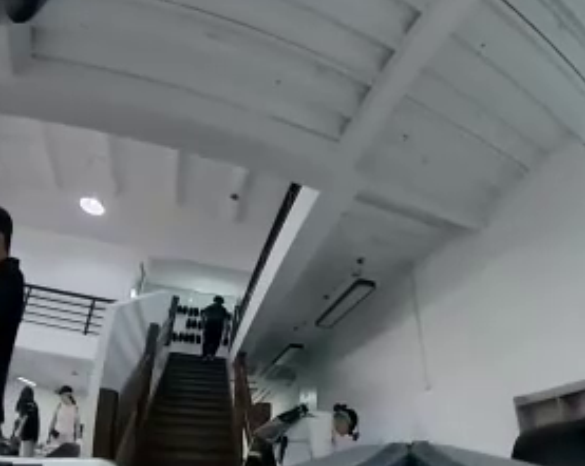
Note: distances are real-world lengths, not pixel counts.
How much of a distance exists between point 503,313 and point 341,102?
5.563ft

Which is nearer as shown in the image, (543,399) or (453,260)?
(543,399)

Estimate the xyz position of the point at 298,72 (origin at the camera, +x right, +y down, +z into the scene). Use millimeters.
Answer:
(-3, -848, 1693)

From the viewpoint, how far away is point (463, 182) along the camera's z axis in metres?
2.076

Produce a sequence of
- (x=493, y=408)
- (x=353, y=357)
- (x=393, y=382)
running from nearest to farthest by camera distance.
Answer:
(x=493, y=408)
(x=393, y=382)
(x=353, y=357)

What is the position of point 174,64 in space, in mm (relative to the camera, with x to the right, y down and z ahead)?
(-671, -901, 1739)

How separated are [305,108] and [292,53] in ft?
1.072

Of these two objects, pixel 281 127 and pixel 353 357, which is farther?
pixel 353 357

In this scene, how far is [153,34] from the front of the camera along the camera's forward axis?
63.55 inches

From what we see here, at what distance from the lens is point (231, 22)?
60.16 inches

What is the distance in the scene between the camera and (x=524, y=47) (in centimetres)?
126.4

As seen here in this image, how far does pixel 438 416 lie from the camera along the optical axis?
2063mm

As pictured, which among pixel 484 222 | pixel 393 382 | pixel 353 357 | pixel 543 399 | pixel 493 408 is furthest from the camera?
pixel 353 357

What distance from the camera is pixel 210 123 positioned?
1767mm

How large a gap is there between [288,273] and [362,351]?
1.463 m

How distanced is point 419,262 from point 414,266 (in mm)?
72

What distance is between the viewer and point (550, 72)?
130.8 centimetres

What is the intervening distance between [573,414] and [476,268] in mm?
1279

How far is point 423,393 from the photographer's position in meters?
2.306

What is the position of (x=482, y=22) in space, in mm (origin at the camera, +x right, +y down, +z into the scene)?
(814, -1073, 1249)

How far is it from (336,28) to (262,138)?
67.6cm

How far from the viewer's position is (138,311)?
3.951 meters
